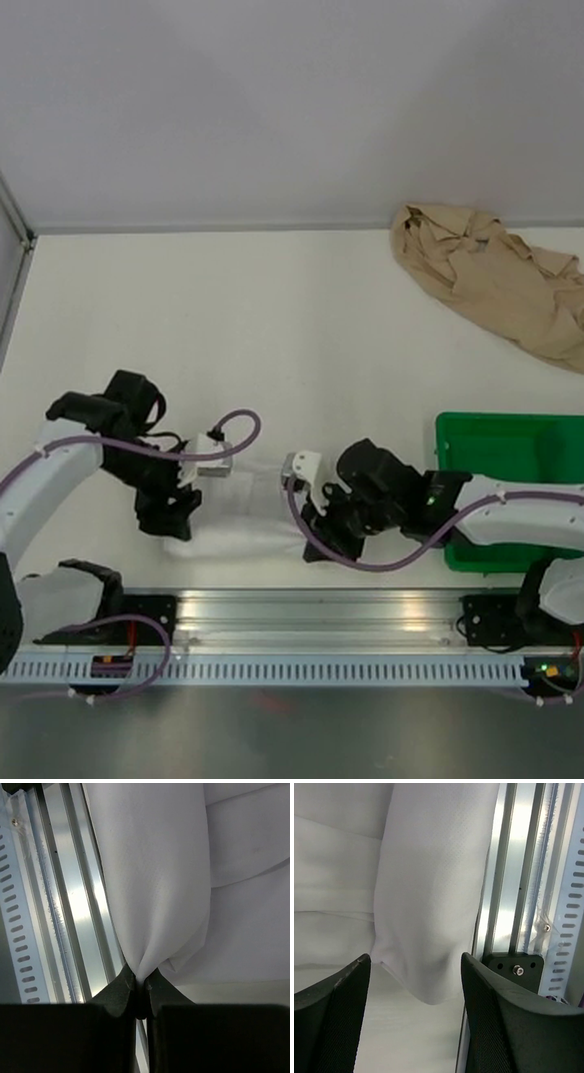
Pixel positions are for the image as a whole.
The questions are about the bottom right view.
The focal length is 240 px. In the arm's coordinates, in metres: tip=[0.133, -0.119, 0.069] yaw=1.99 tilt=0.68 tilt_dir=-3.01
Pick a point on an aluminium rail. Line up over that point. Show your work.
Aluminium rail: pixel (511, 873)
Where the gripper would land: (409, 951)
Error right in the image ≈ 0.113 m
Error up in the image ≈ 0.052 m
Image right, in the arm's axes = (cos(yaw), sin(yaw)) = (cos(1.99), sin(1.99)) = (-0.407, 0.913)
Image up, in the arm's axes = (-sin(yaw), cos(yaw)) = (-0.913, -0.407)
Move = error right × image right + error up × image up = 0.113 × (-0.407, 0.913) + 0.052 × (-0.913, -0.407) = (-0.093, 0.082) m
New position = tip + move = (0.133, -0.119) + (-0.093, 0.082) = (0.040, -0.037) m
Distance to move = √((-0.093)² + 0.082²) = 0.124 m
Lined up to begin with (within 0.02 m)? 0.124 ≥ 0.02, so no
